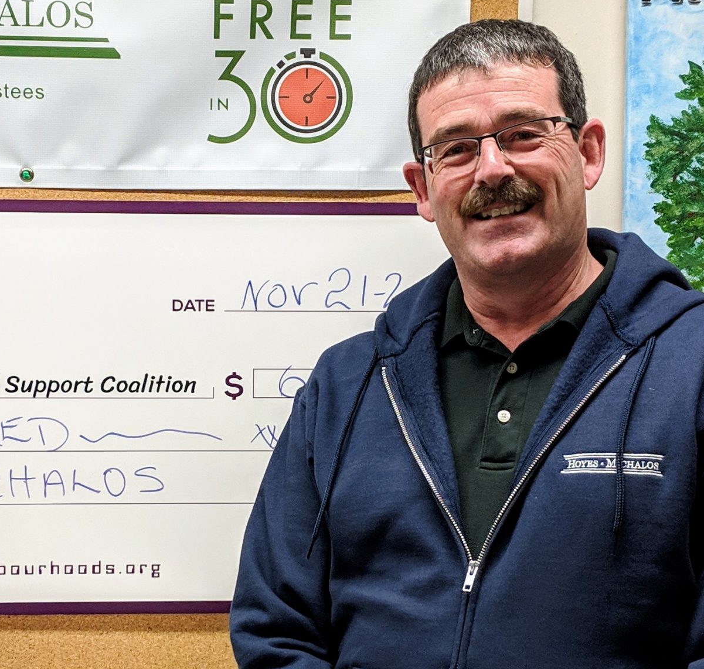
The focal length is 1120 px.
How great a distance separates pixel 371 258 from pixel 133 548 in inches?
23.5

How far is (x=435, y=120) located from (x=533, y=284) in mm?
211

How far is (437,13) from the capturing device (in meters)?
1.82

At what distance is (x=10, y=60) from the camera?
1.72 meters

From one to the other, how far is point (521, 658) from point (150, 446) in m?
0.83

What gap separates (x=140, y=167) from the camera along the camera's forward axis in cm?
176

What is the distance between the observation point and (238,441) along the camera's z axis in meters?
1.76

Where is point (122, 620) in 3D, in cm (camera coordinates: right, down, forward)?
(-37, 46, 173)

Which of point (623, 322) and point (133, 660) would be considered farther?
point (133, 660)

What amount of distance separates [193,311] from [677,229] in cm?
78

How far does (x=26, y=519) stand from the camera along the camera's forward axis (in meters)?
1.71

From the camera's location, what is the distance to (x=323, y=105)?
1793mm

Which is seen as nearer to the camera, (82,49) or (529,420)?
(529,420)

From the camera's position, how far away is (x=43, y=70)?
1724mm

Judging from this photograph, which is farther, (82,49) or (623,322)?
(82,49)

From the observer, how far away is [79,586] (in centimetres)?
171

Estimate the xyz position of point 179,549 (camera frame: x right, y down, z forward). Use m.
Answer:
(-0.27, 0.34, 1.74)

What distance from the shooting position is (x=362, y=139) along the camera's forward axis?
1.80m

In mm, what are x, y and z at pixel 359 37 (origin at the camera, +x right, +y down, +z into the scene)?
(6, -458, 1798)

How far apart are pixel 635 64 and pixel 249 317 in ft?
2.40

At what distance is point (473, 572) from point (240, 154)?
35.4 inches
